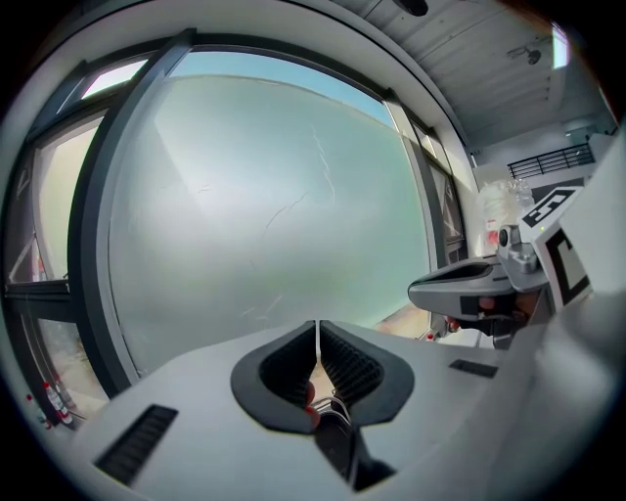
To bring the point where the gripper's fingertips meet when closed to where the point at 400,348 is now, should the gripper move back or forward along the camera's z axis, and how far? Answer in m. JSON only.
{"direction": "back", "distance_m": 0.053}

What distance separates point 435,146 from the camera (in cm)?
133.5

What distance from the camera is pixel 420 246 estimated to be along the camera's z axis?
0.859m

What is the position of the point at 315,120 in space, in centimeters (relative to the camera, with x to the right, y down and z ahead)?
(0.6, -60.1, 56.0)

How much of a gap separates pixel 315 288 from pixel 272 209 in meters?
0.296

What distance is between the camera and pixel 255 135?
1.439 ft

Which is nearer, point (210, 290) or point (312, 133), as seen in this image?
point (210, 290)

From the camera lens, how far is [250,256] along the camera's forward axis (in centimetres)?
41.2

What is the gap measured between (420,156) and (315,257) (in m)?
1.131

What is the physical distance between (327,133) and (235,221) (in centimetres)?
57.1

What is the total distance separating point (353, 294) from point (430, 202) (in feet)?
2.948

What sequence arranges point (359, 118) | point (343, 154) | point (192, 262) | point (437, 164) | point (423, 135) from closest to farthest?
point (192, 262), point (343, 154), point (359, 118), point (437, 164), point (423, 135)

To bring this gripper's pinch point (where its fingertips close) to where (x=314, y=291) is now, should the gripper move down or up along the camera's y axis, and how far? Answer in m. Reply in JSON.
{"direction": "down", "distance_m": 0.088}

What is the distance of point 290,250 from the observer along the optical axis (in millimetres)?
467

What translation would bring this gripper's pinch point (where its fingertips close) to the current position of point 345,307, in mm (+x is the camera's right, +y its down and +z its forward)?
(115, 172, 437)

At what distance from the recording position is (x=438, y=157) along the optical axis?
1345mm

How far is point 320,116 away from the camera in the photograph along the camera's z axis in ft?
1.889

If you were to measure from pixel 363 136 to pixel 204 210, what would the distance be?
86.3 cm

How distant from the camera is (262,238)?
0.432 metres

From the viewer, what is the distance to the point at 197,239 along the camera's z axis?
34.9 centimetres

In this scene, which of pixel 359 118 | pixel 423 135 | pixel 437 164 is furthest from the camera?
pixel 423 135

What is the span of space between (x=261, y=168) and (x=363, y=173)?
47.5 centimetres

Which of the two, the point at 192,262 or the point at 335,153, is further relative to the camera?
the point at 335,153

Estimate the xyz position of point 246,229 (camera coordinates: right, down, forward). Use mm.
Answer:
(-199, -60, 414)

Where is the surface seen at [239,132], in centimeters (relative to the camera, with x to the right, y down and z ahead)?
(-26.7, -41.8, 41.2)

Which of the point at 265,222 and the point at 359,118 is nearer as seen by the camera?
the point at 265,222

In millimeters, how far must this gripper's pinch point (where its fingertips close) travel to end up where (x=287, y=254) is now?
365
